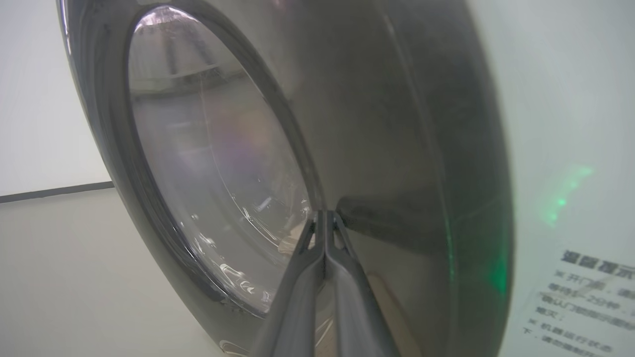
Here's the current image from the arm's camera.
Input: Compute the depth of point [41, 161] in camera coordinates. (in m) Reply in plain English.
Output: Somewhere near 0.838 meters.
